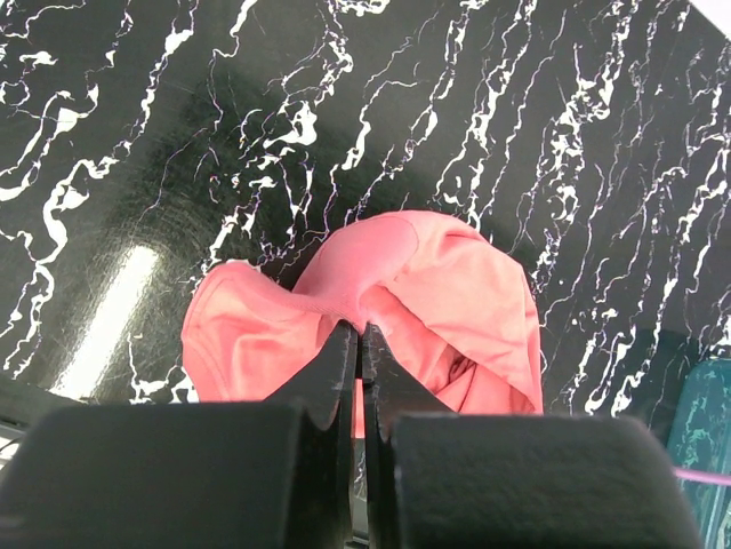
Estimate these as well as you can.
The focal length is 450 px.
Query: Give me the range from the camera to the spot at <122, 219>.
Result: Roughly 14.1 inches
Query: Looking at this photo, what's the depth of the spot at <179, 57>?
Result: Roughly 14.6 inches
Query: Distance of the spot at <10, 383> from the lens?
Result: Roughly 13.2 inches
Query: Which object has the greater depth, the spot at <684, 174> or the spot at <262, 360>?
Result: The spot at <684, 174>
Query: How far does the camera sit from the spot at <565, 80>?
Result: Roughly 19.7 inches
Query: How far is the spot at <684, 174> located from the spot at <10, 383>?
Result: Roughly 29.2 inches
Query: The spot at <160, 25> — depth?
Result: Roughly 14.5 inches
